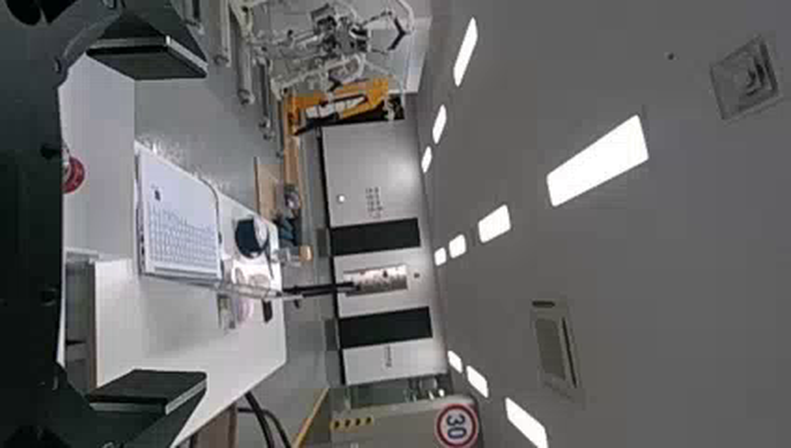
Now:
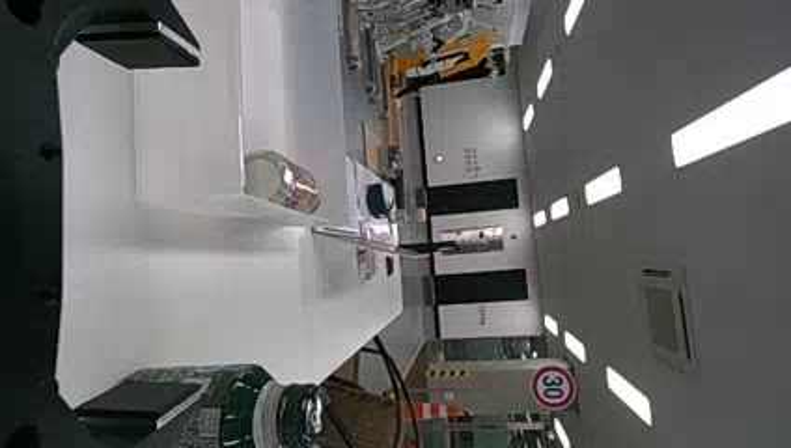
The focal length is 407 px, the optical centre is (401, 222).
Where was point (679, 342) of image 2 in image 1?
[566, 369]
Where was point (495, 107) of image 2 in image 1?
[395, 149]
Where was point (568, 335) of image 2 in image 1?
[470, 370]
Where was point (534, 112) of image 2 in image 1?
[432, 155]
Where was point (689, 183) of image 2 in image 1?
[564, 221]
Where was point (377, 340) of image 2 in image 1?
[250, 397]
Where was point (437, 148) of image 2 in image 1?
[339, 188]
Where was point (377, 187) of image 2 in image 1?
[249, 223]
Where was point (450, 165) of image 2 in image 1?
[353, 205]
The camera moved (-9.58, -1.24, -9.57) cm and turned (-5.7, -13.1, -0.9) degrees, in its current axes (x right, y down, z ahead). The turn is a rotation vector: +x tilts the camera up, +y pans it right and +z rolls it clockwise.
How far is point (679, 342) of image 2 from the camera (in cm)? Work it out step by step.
Same point in image 1: (566, 369)
Lens distortion: small
With the camera's turn undone = (566, 369) rotated by (5.7, 13.1, 0.9) degrees = (677, 344)
Shift in x = 677 - 679 = -2 px, too small to triangulate
Estimated depth ≈ 329.2 cm
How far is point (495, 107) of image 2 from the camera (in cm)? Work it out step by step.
Same point in image 1: (395, 149)
Lens distortion: small
With the camera's turn undone = (395, 149) rotated by (5.7, 13.1, 0.9) degrees = (492, 105)
Shift in x = 492 - 495 = -3 px, too small to triangulate
Estimated depth ≈ 1008.7 cm
